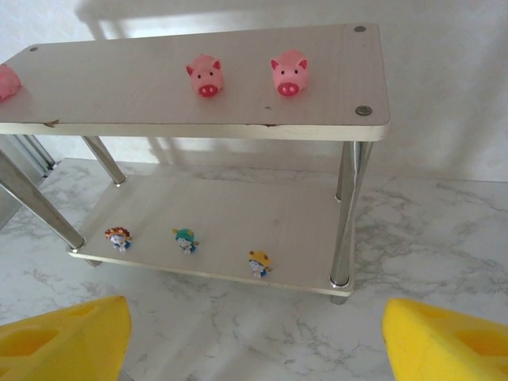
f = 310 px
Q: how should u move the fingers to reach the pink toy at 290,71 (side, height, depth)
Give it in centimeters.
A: 2.7cm to the right, then 5.5cm up, then 21.0cm forward
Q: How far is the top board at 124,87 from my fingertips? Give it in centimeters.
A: 31.6cm
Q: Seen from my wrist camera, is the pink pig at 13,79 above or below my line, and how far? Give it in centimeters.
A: 4.2cm up
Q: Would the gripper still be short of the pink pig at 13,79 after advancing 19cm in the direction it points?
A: yes
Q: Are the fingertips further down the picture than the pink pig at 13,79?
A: yes
